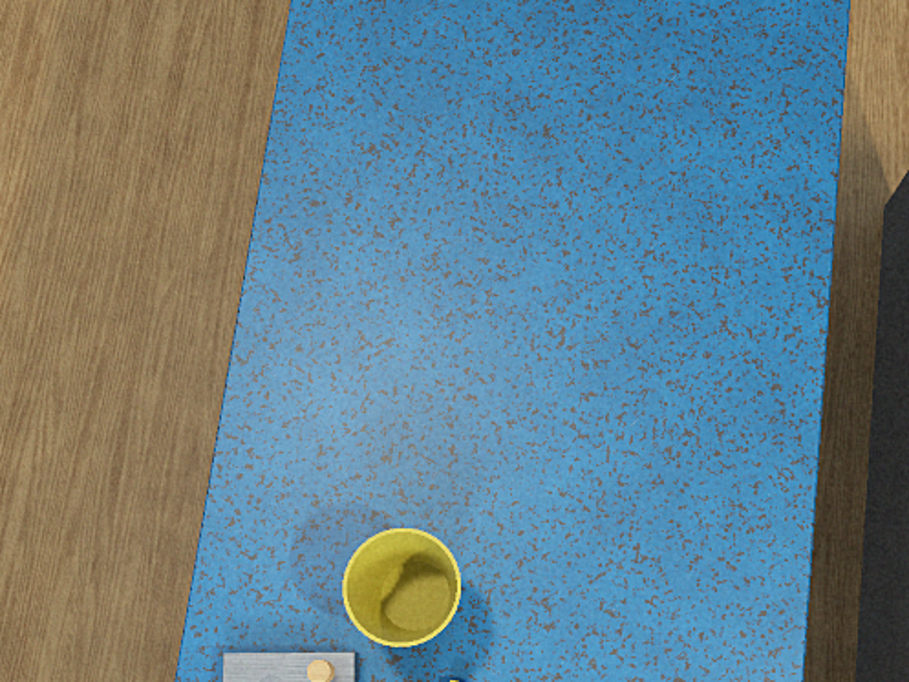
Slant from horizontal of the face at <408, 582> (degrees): 0
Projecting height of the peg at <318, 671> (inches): 0.8
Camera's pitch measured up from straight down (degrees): 17
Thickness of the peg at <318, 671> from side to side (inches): 0.7
